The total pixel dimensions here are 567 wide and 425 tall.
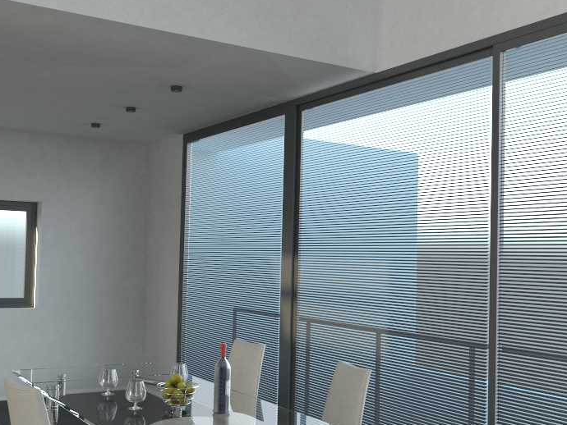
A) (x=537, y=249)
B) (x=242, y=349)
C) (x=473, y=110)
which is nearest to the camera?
(x=537, y=249)

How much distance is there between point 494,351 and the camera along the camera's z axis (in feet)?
12.6

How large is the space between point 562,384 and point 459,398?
26.9 inches

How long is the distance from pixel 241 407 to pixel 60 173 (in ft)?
15.5

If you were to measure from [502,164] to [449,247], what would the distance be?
60 centimetres

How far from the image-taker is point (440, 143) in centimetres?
429

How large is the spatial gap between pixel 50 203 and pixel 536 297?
5.33 m

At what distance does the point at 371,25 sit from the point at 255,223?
1.96 m

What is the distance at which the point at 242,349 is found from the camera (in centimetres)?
440

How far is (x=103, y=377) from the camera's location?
147 inches

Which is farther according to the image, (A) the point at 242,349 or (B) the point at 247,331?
(B) the point at 247,331

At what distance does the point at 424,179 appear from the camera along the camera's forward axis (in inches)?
173

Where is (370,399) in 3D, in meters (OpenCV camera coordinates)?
(0.56, 1.20, 4.66)

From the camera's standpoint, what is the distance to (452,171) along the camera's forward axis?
4.20 metres

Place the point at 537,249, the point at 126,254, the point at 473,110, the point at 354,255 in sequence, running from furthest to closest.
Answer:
the point at 126,254 → the point at 354,255 → the point at 473,110 → the point at 537,249

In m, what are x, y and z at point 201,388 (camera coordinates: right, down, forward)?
(-0.45, 0.98, 4.02)

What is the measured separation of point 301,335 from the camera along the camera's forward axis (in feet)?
17.6

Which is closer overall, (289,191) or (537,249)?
(537,249)

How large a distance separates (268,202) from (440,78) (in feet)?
6.50

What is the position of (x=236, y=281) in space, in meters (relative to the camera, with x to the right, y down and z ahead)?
(-0.41, 0.60, 6.26)

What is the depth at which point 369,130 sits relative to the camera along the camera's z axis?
4.86 meters

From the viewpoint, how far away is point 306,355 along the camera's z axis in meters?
5.33

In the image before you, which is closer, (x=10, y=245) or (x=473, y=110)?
(x=473, y=110)
